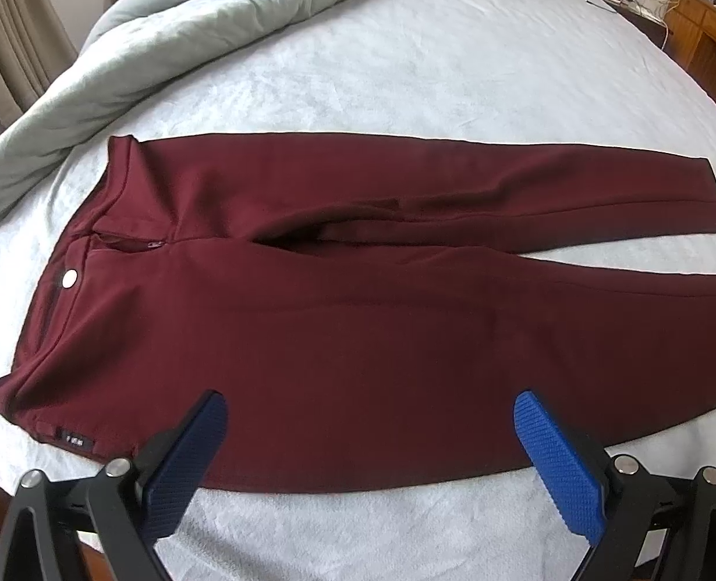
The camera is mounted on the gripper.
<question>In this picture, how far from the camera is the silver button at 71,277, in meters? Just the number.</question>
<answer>0.261</answer>
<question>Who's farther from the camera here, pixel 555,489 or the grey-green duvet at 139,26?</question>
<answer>grey-green duvet at 139,26</answer>
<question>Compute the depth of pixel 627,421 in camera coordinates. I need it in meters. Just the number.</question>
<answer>0.197</answer>
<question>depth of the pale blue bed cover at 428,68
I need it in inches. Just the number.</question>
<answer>17.6</answer>
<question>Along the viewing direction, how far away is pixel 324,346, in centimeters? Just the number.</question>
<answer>23.2</answer>
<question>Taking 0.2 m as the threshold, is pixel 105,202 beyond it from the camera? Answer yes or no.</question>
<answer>Yes.</answer>
